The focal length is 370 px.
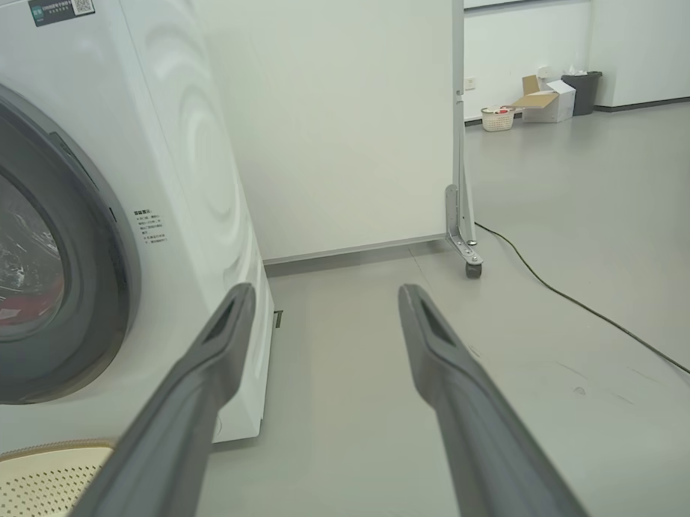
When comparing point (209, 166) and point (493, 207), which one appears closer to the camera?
point (209, 166)

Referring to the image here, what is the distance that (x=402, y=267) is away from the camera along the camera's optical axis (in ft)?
3.694

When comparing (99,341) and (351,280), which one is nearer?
(99,341)

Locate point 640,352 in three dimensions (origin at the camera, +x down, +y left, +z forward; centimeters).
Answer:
(17.4, -54.5, 69.6)

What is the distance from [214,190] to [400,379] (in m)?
0.489

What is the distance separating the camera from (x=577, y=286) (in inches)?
36.00

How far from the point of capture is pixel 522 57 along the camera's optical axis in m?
2.673

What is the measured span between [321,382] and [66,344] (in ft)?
1.478

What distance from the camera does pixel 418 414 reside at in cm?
62.6

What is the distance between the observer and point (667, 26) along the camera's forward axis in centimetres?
227.1

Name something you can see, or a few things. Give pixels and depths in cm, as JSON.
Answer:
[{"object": "bin", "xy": [581, 94], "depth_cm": 266.0}]

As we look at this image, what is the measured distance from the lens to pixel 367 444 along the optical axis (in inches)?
22.87

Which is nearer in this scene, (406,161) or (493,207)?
(406,161)

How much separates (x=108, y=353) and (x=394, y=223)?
80.3 cm

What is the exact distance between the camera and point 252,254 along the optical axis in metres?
0.759

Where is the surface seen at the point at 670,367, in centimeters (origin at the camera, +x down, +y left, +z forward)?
(19.1, -56.6, 65.1)

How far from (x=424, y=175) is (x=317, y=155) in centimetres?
28.5

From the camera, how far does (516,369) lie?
0.698m
